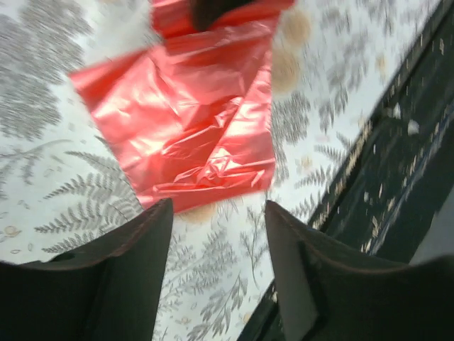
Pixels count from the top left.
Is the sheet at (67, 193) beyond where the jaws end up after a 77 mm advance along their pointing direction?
No

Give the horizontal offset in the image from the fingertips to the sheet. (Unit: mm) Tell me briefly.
Probably 133 mm left.

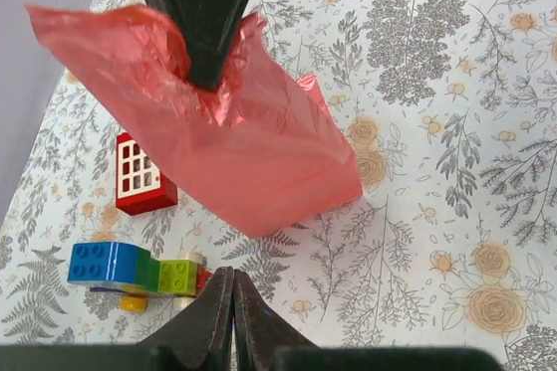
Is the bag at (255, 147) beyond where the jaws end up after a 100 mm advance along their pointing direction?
No

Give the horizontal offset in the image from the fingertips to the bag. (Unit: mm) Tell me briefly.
Probably 10 mm right.

